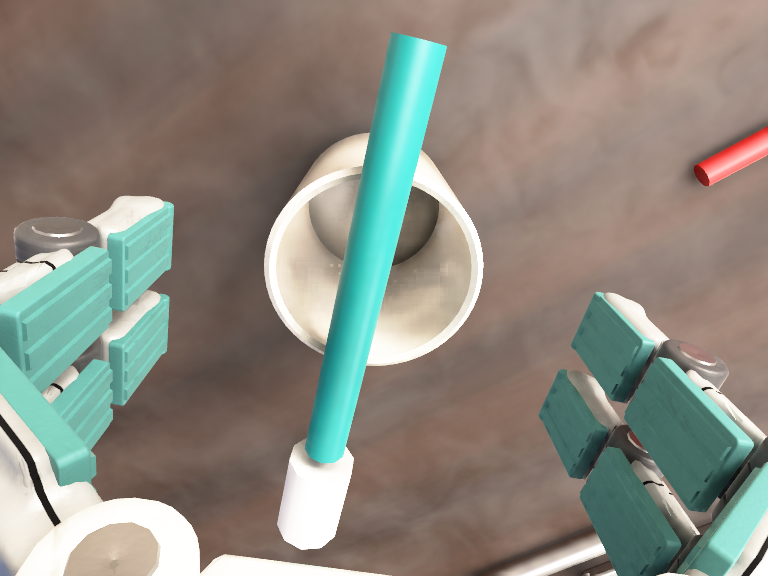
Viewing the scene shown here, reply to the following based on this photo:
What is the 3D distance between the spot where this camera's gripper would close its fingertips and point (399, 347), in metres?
0.045

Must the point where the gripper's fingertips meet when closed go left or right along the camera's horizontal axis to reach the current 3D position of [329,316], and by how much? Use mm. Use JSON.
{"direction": "left", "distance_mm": 20}

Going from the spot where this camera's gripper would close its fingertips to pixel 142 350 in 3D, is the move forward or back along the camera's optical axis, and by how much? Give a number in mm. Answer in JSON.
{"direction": "back", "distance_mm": 18}

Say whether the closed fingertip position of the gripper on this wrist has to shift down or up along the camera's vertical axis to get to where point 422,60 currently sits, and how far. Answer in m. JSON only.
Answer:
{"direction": "up", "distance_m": 0.068}

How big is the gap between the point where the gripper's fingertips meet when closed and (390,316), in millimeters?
64

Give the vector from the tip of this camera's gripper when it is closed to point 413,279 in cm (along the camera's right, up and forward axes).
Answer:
(1.6, 1.4, 8.5)

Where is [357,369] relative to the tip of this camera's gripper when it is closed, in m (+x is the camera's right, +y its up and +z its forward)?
(-0.007, -0.018, 0.022)

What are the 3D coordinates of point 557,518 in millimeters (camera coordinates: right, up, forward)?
(123, -164, 351)

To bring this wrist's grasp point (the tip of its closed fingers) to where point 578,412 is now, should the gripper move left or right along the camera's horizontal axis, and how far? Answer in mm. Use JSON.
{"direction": "right", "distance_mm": 58}

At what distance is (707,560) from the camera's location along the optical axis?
0.218 ft

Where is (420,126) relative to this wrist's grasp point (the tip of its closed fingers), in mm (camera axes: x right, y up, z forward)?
(12, 54, -12)

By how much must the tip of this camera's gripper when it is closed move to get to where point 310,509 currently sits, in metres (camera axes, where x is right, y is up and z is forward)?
(-0.026, -0.076, 0.042)

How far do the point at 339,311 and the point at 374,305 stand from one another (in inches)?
0.46

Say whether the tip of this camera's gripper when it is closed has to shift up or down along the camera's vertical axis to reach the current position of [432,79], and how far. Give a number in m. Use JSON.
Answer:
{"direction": "up", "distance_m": 0.065}

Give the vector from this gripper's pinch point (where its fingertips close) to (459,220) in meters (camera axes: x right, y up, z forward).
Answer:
(0.027, 0.032, 0.015)

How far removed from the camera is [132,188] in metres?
0.243

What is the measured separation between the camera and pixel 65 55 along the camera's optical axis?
0.711 ft

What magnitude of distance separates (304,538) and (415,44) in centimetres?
18.2

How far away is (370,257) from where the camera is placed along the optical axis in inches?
5.93
